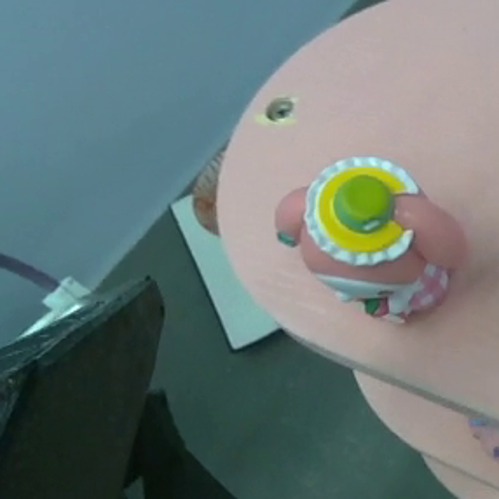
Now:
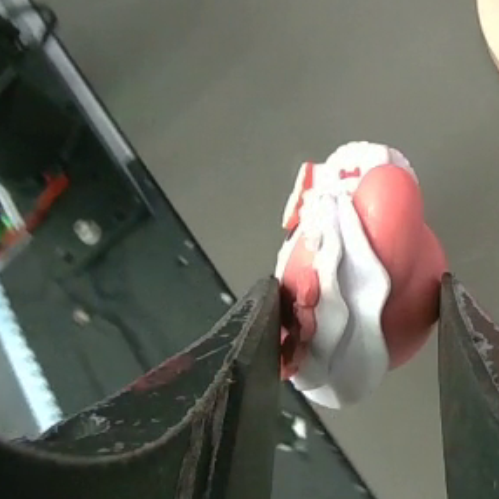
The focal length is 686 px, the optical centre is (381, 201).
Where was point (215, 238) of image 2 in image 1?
out of view
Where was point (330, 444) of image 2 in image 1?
out of view
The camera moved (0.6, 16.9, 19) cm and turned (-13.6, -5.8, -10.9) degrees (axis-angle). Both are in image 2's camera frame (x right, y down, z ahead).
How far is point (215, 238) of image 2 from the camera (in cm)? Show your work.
Match in image 1: out of view, so can't triangulate
Estimated depth ≈ 40.1 cm
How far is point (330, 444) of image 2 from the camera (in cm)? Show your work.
Match in image 1: out of view, so can't triangulate
Estimated depth ≈ 33.4 cm
